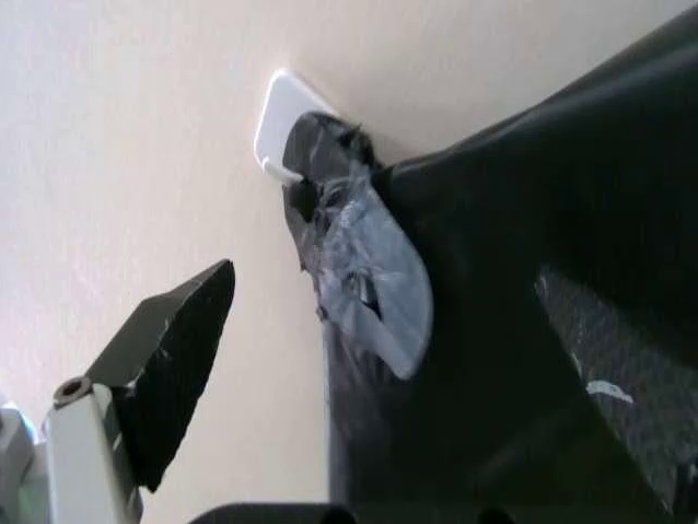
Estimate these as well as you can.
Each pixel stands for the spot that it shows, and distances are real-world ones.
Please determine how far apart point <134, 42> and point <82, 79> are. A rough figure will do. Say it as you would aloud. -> Seven centimetres.
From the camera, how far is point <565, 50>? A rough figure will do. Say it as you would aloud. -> Sixteen centimetres.
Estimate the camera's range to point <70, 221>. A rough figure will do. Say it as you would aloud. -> Thirty-five centimetres.
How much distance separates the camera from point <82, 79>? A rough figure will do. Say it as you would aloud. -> Twenty-eight centimetres.
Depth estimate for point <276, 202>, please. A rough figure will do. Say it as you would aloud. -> Twenty-five centimetres.
